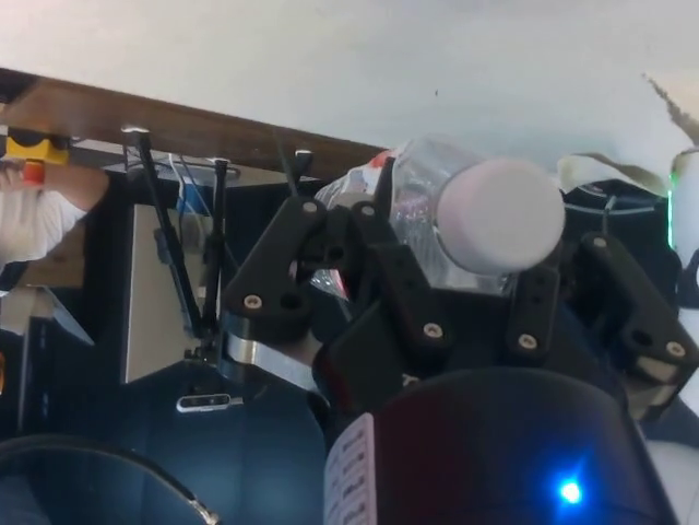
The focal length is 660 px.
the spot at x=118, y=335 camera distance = 3.17 m.
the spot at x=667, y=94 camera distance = 0.45 m.
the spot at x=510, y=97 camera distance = 0.53 m.
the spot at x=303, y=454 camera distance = 1.92 m.
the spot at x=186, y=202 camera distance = 1.71 m.
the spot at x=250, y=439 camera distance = 2.09 m.
